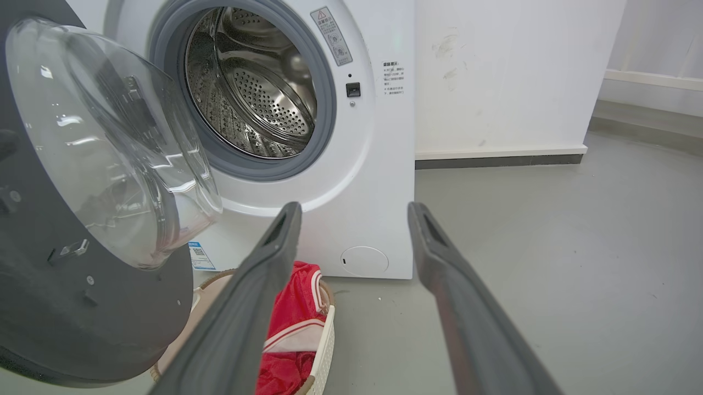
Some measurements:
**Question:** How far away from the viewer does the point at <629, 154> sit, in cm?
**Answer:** 104 cm.

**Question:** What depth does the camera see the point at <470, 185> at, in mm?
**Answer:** 1020 mm.

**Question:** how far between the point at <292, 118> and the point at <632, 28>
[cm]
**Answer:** 143 cm.

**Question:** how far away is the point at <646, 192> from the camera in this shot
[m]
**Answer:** 0.85 m.

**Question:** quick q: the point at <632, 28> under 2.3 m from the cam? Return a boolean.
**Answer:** True

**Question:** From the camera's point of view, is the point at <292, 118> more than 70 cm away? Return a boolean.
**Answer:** True

